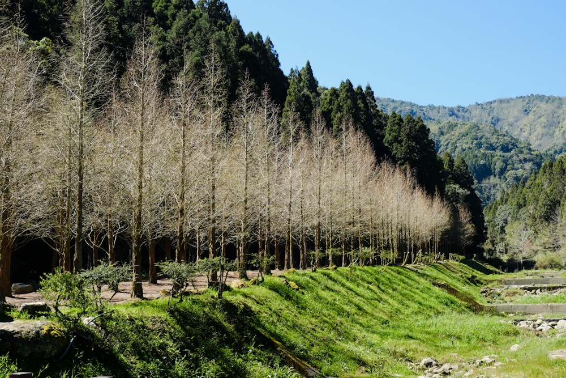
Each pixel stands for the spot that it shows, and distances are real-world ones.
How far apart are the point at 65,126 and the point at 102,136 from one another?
24.4ft

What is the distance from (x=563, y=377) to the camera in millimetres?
13211

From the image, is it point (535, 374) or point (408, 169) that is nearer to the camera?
point (535, 374)

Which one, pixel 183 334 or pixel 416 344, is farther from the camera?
pixel 416 344

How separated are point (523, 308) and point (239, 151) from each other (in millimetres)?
21634

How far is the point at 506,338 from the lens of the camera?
20.5m

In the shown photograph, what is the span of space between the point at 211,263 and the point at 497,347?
44.0ft

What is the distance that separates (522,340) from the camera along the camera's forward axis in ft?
65.5

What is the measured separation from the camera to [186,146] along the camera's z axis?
16297 mm

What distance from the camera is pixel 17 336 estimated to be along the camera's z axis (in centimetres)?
779

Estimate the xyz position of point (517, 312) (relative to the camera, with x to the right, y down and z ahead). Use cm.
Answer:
(1536, 808, 2811)

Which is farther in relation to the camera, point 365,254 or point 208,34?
point 208,34

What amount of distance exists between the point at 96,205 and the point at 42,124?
21.4 feet

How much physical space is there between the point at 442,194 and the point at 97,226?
63148 mm

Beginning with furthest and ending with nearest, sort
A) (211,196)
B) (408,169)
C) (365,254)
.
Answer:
(408,169) → (365,254) → (211,196)

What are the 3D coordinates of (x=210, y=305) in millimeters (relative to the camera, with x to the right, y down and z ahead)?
(-2353, 3754, 13891)

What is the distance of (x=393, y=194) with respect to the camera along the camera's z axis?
144ft

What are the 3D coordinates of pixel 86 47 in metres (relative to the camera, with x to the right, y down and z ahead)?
(-6.02, -4.33, 13.18)

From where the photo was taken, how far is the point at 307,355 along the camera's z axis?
14.3 meters

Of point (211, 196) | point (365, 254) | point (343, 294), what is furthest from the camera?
point (365, 254)

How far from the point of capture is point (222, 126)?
2339 cm

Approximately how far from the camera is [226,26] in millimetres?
70000

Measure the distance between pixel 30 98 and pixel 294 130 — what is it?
15.6 metres
